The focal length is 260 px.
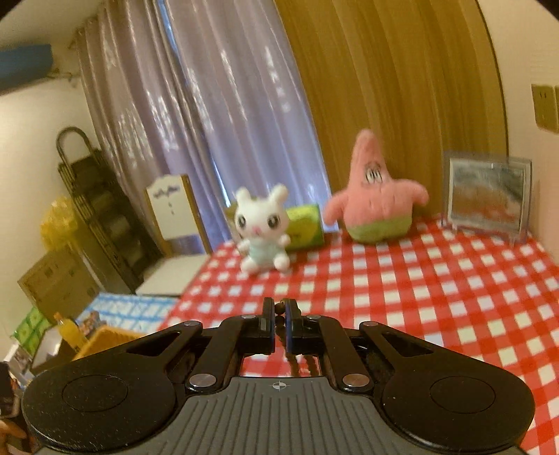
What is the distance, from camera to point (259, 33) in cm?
111.9

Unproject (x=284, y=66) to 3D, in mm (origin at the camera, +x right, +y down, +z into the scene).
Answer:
(30, -951, 1191)

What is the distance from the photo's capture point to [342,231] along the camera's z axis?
0.668 meters

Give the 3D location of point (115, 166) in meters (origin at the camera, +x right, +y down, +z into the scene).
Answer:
(-1.418, -0.656, 1.887)

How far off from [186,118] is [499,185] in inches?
65.30

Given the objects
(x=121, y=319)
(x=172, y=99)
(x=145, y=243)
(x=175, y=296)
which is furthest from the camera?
(x=145, y=243)

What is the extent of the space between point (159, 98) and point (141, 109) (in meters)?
0.203

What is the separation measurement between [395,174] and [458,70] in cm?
32.3

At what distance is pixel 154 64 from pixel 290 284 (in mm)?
1742

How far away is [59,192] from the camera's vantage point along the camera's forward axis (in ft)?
4.861

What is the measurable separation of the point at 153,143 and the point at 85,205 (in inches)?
29.77

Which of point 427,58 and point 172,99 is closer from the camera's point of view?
point 427,58

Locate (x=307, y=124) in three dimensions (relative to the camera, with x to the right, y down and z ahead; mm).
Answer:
(158, -649, 1341)

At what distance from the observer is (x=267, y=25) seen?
1.074 m

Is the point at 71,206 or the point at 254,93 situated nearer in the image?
the point at 254,93

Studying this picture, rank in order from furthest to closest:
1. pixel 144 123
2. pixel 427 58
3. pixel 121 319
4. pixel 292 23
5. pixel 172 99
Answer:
pixel 144 123 > pixel 172 99 > pixel 121 319 > pixel 292 23 > pixel 427 58

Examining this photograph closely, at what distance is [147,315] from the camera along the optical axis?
3.437 ft

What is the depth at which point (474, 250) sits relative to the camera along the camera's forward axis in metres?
0.431

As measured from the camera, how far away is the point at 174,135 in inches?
61.83

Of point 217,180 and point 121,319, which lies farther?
point 217,180

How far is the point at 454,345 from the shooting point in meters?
0.290

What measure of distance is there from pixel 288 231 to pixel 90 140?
2254 millimetres

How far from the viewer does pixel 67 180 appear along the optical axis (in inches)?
59.81
